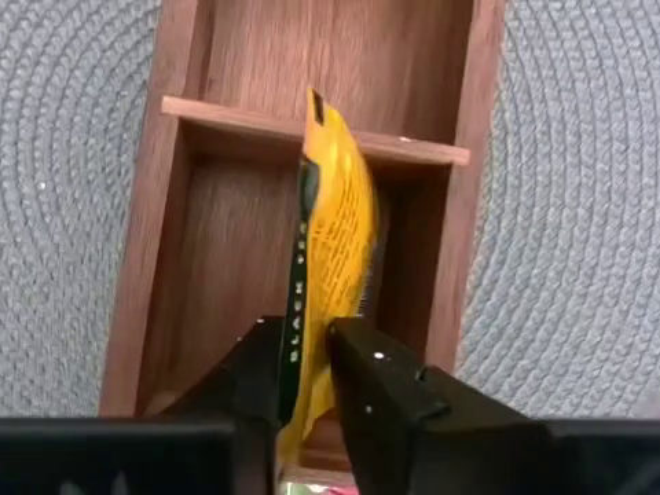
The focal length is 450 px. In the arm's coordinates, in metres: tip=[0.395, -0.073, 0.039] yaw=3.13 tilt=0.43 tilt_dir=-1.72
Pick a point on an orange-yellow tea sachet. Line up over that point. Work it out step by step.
Orange-yellow tea sachet: at (334, 235)
Where the gripper would land: (310, 326)
Gap right in the image ≈ 0.001 m
Gap up in the image ≈ 0.019 m
Image right, in the arm's axes = (cos(yaw), sin(yaw)) = (cos(3.13), sin(3.13)) = (-1.000, 0.012)
Image up, in the arm's axes = (-sin(yaw), cos(yaw)) = (-0.012, -1.000)
Move = gap right * image right + gap up * image up = 0.001 * (-1.000, 0.012) + 0.019 * (-0.012, -1.000) = (-0.001, -0.019) m
New position = tip + move = (0.395, -0.073) + (-0.001, -0.019) = (0.394, -0.092) m
Distance to move = sqrt((-0.001)^2 + (-0.019)^2) = 0.019 m
Already lined up (within 0.02 m)? 0.019 < 0.02, so yes
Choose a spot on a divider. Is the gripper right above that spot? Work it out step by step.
Divider: at (222, 116)
Where the gripper would land: (310, 326)
Gap right in the image ≈ -0.022 m
Gap up in the image ≈ 0.050 m
Image right, in the arm's axes = (cos(yaw), sin(yaw)) = (cos(3.13), sin(3.13)) = (-1.000, 0.012)
Image up, in the arm's axes = (-sin(yaw), cos(yaw)) = (-0.012, -1.000)
Move = gap right * image right + gap up * image up = -0.022 * (-1.000, 0.012) + 0.050 * (-0.012, -1.000) = (0.021, -0.050) m
New position = tip + move = (0.395, -0.073) + (0.021, -0.050) = (0.416, -0.123) m
Distance to move = sqrt(0.021^2 + (-0.050)^2) = 0.054 m
Lined up (within 0.02 m)? 0.054 >= 0.02, so no
